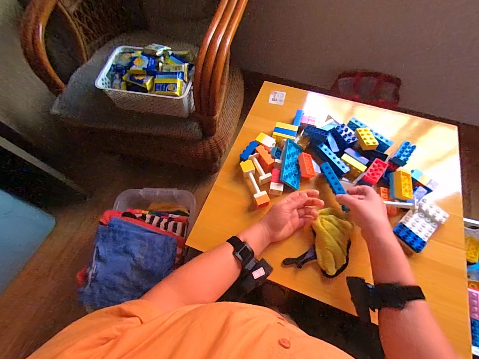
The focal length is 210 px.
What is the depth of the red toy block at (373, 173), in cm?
52.4
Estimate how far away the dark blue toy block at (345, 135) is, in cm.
56.7
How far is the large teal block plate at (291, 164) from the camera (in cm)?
55.2
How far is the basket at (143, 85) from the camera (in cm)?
72.3
